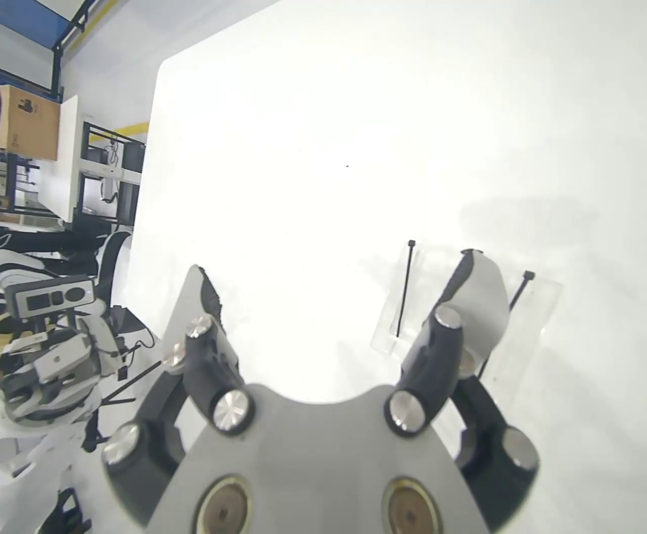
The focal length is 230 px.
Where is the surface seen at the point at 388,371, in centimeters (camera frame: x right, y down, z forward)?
(4.9, 11.8, 21.8)

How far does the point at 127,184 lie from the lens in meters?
1.626

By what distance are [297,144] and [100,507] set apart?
174.88 inches

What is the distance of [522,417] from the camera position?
166 millimetres

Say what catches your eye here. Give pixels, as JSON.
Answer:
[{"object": "clear sheet", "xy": [543, 309]}, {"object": "cardboard box", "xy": [28, 122]}]

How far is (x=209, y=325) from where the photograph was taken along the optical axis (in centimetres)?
8.2

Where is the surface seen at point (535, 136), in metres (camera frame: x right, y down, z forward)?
(0.142, -0.082, 0.162)

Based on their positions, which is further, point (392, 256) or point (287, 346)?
point (287, 346)

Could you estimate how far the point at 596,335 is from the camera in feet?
0.487

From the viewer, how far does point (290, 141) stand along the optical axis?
0.290 meters

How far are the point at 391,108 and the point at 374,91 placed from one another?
1.17 inches

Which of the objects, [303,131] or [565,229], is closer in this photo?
[565,229]

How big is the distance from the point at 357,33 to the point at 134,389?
114.73 inches

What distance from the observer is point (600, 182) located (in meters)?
0.145

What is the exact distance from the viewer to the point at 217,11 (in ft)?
4.862

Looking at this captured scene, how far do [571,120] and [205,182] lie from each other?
0.452 meters

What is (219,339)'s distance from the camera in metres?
0.082

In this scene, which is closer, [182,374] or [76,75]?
[182,374]
